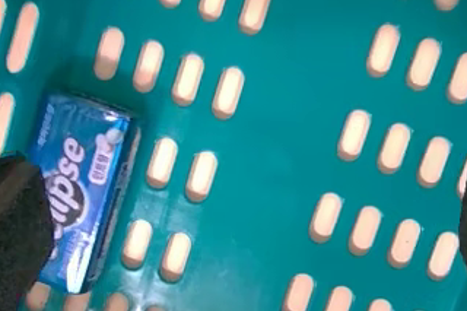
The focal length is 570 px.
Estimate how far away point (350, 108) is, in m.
0.240
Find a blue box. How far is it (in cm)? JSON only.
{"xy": [85, 178], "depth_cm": 22.2}
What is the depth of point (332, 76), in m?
0.238
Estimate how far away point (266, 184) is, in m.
0.243
